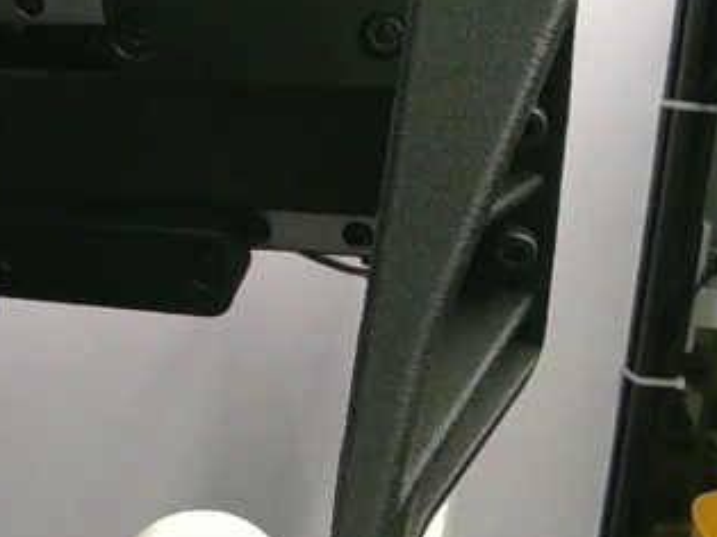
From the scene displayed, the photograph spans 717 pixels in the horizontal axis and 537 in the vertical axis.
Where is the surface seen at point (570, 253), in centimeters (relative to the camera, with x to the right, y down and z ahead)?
(15.6, -1.1, 78.0)

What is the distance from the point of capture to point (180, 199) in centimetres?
18.2

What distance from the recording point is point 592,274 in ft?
2.58

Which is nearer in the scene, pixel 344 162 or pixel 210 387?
pixel 344 162

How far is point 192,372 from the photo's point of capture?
76.1 centimetres

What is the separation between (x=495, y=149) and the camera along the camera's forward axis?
13.0 cm

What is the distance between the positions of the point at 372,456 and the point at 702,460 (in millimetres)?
3120

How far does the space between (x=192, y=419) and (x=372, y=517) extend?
66.8 cm

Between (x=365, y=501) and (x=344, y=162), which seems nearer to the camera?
(x=365, y=501)

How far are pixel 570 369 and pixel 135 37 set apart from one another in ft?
2.24

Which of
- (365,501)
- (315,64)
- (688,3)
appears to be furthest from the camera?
(688,3)

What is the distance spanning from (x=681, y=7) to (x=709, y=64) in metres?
0.04

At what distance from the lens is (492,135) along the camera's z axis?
0.13 metres

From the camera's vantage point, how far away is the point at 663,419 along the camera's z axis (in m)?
0.80

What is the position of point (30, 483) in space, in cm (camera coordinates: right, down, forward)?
(-26.2, 17.2, 76.0)

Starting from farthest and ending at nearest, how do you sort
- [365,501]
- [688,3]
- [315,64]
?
1. [688,3]
2. [315,64]
3. [365,501]

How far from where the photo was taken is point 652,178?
774 millimetres

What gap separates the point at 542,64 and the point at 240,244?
72 millimetres

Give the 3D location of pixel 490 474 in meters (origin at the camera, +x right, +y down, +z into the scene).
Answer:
(0.102, 0.165, 0.811)

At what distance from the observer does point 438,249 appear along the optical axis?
0.418 ft

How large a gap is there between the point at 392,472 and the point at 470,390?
3.0cm

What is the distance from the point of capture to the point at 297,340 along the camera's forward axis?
765 millimetres

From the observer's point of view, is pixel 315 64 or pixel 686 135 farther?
pixel 686 135
